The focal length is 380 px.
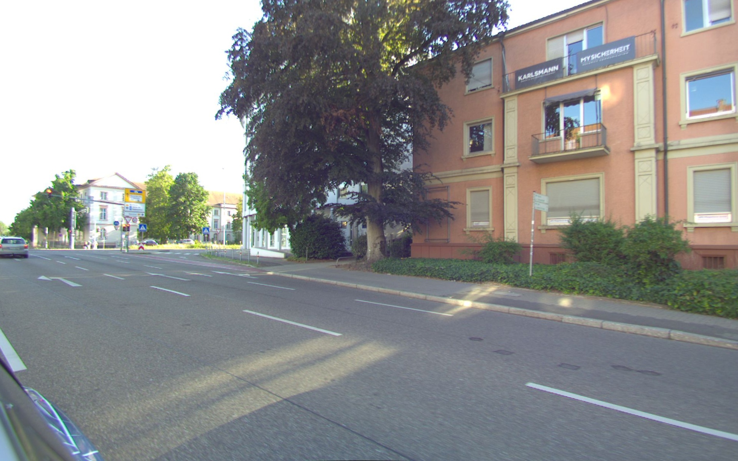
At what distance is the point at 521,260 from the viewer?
1718 centimetres

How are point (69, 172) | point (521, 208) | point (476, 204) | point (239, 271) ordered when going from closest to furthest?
1. point (521, 208)
2. point (476, 204)
3. point (239, 271)
4. point (69, 172)

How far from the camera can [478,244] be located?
1920 centimetres

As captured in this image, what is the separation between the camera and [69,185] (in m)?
76.5

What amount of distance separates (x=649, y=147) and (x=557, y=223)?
4187mm

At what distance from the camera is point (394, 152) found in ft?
60.7

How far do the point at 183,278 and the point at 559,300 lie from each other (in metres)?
13.7

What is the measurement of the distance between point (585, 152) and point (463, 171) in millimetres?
6117

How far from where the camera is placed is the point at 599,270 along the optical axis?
1137cm

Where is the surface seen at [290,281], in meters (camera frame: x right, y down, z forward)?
(-3.02, 2.10, 15.94)

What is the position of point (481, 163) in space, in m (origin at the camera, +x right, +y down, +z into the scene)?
(5.93, -3.24, 19.31)

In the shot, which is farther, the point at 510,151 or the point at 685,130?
the point at 510,151

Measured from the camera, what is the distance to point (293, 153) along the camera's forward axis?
18.1m

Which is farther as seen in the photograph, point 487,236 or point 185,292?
point 487,236

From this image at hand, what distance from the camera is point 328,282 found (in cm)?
1486

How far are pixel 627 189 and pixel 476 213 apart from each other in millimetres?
6585

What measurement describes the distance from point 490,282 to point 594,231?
369 cm

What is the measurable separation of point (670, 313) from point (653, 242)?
1958 mm

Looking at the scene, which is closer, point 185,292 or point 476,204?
point 185,292

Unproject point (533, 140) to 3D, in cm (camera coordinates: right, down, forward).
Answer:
(727, -368, 1639)

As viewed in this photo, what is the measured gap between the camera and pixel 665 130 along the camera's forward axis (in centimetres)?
1435

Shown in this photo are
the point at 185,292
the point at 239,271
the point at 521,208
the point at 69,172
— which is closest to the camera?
the point at 185,292

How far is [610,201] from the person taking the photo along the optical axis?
15.0m
